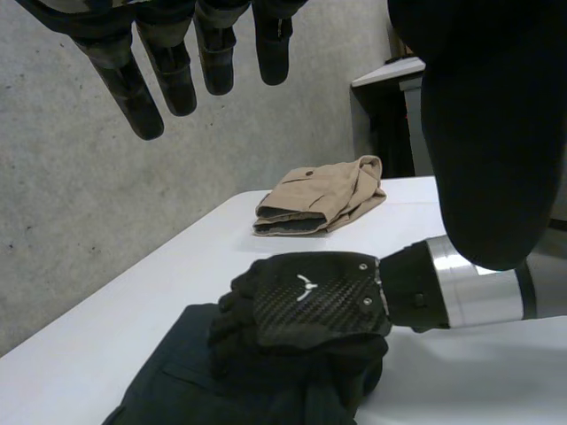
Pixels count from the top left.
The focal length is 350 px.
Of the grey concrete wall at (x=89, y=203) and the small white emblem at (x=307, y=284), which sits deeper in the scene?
the grey concrete wall
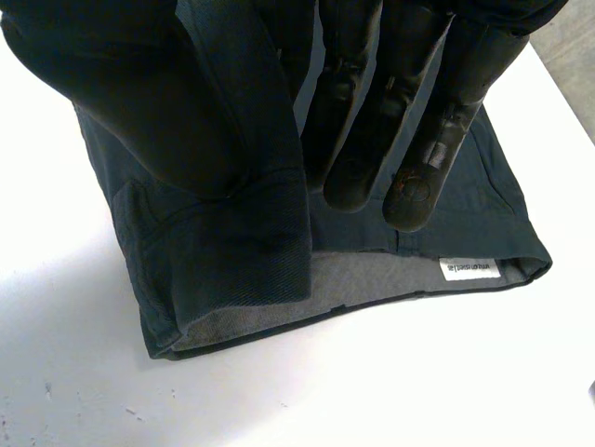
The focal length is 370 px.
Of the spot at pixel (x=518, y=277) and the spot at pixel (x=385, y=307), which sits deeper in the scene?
the spot at pixel (x=518, y=277)
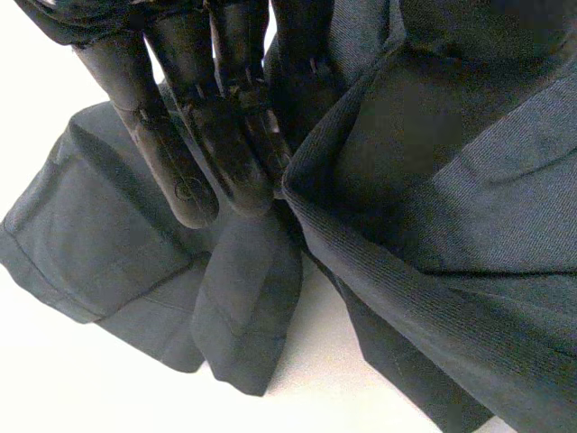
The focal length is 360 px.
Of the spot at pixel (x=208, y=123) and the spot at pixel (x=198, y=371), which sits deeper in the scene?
the spot at pixel (x=198, y=371)
